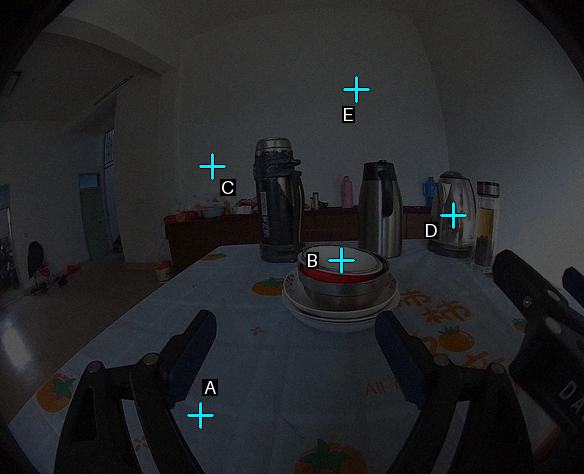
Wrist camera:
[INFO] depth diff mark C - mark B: 229 cm
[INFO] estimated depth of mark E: 212 cm
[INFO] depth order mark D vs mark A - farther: Mark D
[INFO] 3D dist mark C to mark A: 293 cm
